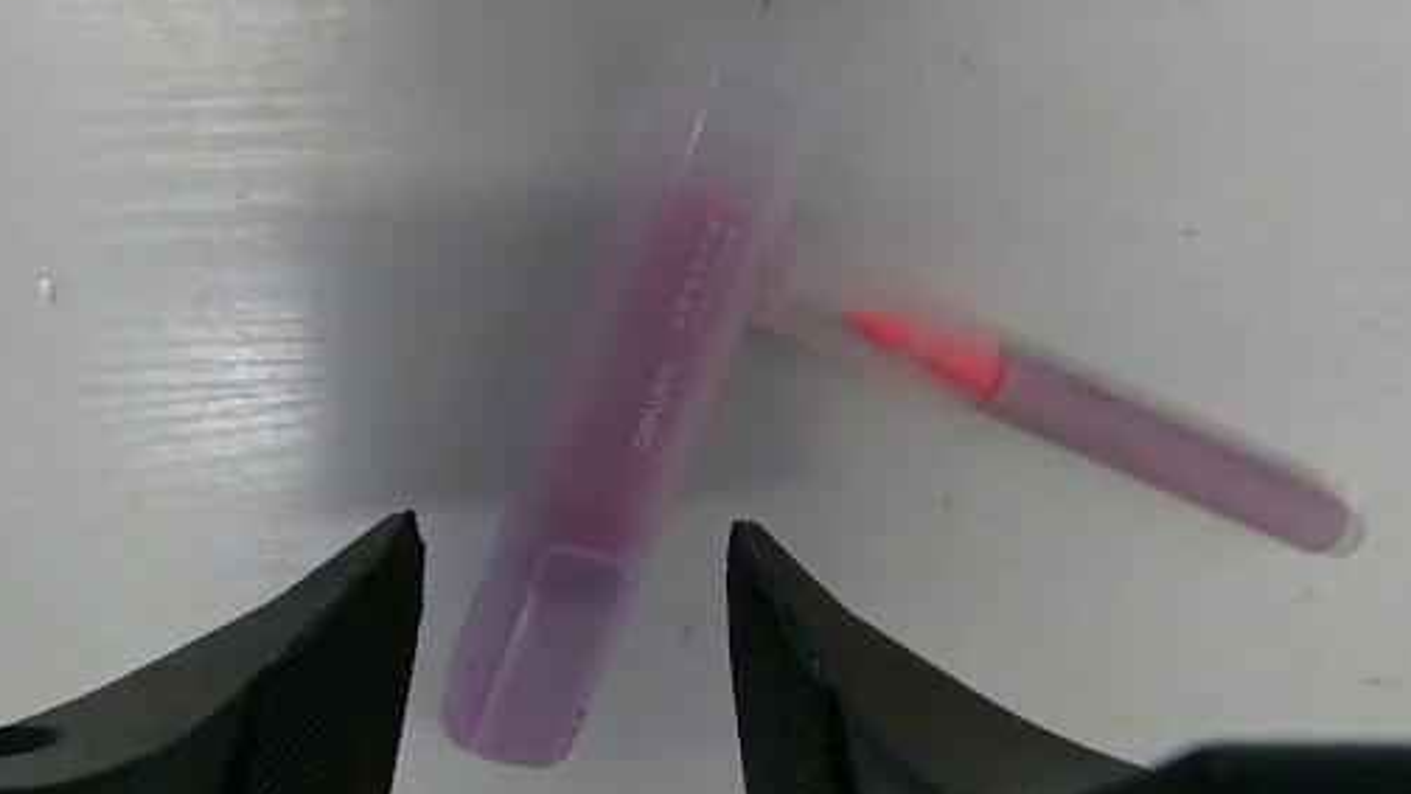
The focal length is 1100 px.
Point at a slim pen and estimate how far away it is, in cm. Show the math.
Position in the image: (1095, 416)
Edges: (1052, 443), (1082, 370)
Size in the image = √((1082 − 1052)² + (443 − 370)²) = 79 px
True size ≈ 1.3 cm
Depth = focal length × true size ÷ size in the image = 1100 × 1.3 ÷ 79 = 18.1 cm
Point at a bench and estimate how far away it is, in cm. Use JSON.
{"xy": [57, 147], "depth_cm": 14.9}
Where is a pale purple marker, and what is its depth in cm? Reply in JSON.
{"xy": [629, 447], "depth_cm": 17.2}
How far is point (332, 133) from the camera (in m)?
0.153
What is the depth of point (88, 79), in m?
0.146
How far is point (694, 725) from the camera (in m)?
0.198
